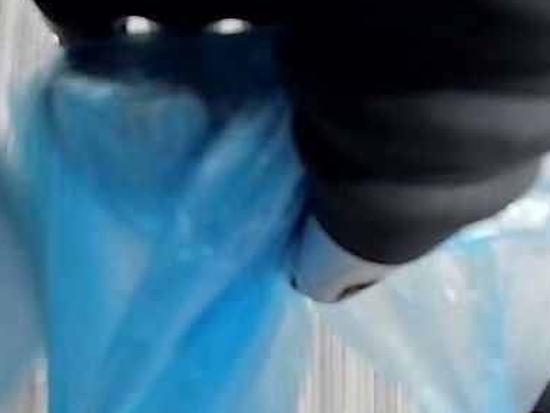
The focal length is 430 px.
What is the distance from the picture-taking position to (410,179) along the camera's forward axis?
0.065 metres

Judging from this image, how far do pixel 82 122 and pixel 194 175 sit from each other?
0.031 m

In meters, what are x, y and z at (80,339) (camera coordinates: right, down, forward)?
(-0.058, 0.039, 0.121)

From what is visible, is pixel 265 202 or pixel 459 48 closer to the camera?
pixel 459 48

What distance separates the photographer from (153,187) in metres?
0.103

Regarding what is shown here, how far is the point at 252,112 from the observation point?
0.090 m

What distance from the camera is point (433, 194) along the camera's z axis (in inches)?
2.62

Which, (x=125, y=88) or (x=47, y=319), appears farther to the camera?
(x=47, y=319)

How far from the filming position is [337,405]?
71.9 cm

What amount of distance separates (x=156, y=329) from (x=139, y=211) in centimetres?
3.4

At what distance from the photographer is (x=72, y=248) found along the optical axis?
0.117 metres

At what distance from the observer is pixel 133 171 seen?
103 mm

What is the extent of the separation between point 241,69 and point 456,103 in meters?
0.047

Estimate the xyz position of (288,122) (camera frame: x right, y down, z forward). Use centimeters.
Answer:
(0.2, -1.5, 8.2)

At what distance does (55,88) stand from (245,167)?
0.052m

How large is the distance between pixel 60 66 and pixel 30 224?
9.6cm

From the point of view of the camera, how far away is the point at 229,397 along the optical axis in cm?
13.7

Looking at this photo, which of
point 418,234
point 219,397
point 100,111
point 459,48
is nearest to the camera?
point 459,48

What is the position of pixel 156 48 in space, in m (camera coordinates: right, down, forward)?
(-0.024, -0.032, 0.090)

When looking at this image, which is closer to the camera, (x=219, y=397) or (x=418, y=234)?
(x=418, y=234)

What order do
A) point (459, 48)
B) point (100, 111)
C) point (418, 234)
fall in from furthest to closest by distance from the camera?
point (100, 111)
point (418, 234)
point (459, 48)

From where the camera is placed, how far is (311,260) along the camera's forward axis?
0.098 meters

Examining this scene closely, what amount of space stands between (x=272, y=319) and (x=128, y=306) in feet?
0.138
